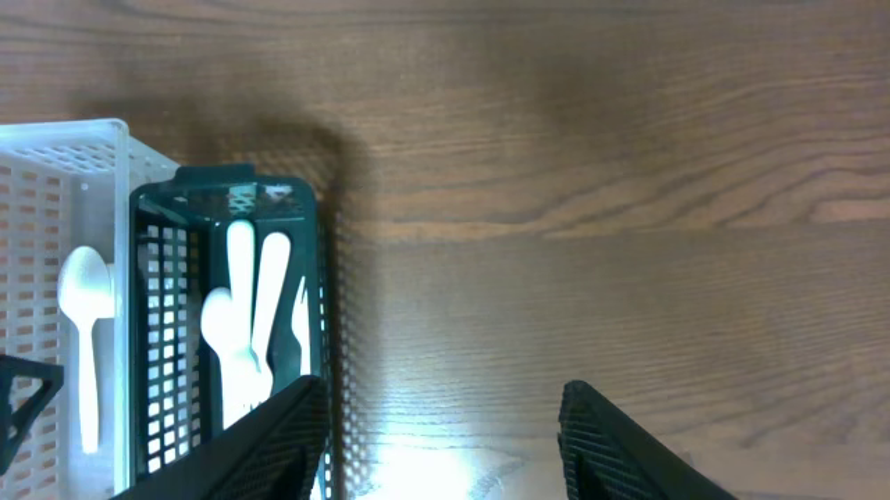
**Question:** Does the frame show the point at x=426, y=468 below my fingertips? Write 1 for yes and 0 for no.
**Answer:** 1.

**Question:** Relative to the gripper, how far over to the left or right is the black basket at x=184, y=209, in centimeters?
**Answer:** Best guess: 19.0 centimeters left.

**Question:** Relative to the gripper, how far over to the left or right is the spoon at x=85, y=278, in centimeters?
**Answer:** Best guess: 29.7 centimeters left.

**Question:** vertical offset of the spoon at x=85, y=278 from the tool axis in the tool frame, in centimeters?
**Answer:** Shift 10.6 centimeters down.

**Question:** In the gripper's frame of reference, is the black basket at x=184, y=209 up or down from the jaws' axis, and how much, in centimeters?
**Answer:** Go 4.0 centimeters down.

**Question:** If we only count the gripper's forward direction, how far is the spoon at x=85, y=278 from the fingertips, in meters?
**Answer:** About 0.253 meters, forward only.

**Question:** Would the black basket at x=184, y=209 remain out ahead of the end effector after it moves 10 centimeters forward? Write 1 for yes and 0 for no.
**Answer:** 1

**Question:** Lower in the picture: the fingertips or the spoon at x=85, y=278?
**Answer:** In the picture, the fingertips appear lower than the spoon at x=85, y=278.

